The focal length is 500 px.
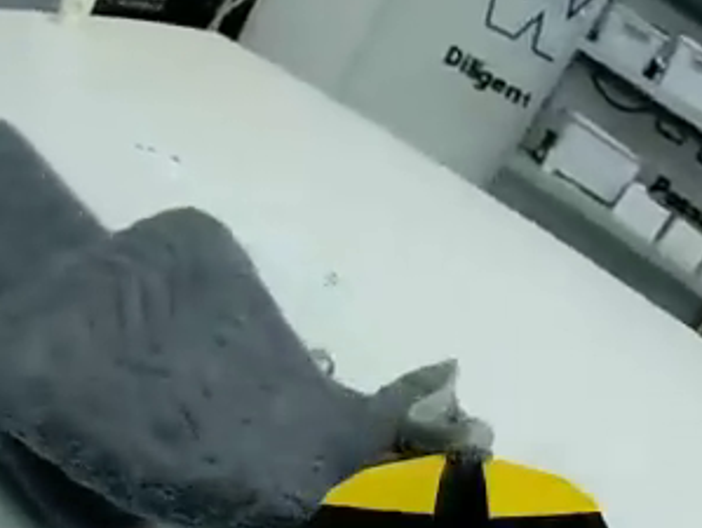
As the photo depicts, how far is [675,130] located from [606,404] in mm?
2293

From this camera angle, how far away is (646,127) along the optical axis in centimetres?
213.5

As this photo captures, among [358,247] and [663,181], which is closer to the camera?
[358,247]

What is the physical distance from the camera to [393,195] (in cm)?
67.9

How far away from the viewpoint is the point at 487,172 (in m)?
2.521

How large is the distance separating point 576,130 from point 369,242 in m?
1.793

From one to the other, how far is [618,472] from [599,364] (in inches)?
7.44

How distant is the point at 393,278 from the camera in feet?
1.570

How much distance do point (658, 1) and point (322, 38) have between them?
1796 millimetres

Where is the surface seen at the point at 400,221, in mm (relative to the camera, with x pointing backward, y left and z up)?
(-604, -60, 51)

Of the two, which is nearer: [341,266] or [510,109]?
[341,266]

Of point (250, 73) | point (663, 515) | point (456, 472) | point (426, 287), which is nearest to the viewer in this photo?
point (456, 472)

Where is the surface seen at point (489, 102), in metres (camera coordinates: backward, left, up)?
(-2.419, -0.706, 0.846)

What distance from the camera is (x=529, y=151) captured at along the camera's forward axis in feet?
7.395

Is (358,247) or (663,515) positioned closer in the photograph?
(663,515)

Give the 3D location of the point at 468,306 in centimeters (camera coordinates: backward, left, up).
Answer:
(-49.8, -11.9, -4.4)

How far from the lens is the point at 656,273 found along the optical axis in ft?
7.322

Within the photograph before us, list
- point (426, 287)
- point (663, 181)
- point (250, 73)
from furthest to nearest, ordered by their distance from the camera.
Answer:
point (663, 181)
point (250, 73)
point (426, 287)

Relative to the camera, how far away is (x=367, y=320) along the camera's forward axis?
0.397 metres

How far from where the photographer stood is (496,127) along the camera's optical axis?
2.440 m

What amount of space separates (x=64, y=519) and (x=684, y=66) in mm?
2104

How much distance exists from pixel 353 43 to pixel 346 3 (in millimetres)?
229

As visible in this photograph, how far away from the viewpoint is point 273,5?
2.517m
